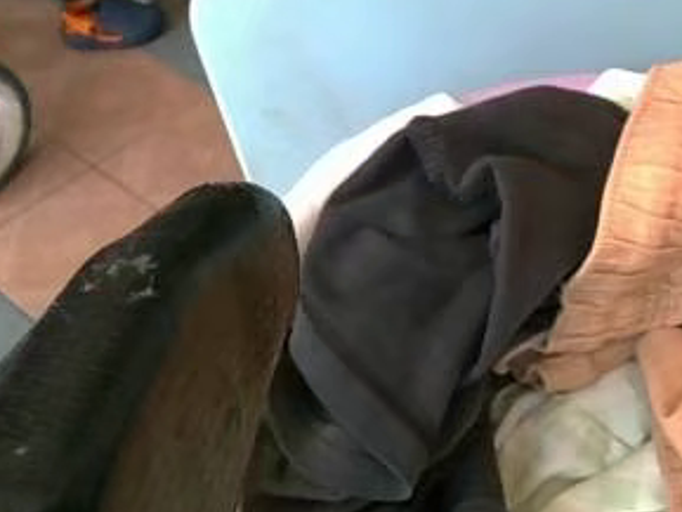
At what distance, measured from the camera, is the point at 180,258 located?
8.1 centimetres

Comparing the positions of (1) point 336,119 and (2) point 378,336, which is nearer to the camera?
(2) point 378,336

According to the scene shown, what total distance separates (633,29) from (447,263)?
19.8 centimetres

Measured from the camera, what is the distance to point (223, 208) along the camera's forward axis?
9.3cm

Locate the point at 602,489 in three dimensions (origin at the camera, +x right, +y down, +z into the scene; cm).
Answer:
(8.9, 8.0, 32.3)

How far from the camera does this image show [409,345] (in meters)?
0.29

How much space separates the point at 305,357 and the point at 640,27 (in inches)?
9.39

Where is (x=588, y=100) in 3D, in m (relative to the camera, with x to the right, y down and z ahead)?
(0.087, -0.055, 0.326)

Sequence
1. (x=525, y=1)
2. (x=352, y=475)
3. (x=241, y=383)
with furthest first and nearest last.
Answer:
(x=525, y=1) → (x=352, y=475) → (x=241, y=383)

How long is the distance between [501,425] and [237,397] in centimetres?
26.6

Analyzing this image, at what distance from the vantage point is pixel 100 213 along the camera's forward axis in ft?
3.87

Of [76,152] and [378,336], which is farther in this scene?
[76,152]

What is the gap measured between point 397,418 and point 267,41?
21.2 centimetres

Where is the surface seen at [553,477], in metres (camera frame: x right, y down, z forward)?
(0.073, 0.077, 0.331)

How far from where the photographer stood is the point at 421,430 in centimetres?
28.3

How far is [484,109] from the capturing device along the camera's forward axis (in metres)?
0.30

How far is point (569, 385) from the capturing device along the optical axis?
339 millimetres

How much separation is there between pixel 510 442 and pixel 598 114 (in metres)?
0.12

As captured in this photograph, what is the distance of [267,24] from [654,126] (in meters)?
0.20

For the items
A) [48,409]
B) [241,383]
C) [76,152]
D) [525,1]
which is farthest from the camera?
[76,152]

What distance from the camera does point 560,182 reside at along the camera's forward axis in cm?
29.6

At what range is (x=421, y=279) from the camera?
0.974ft

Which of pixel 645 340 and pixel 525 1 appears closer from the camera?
pixel 645 340
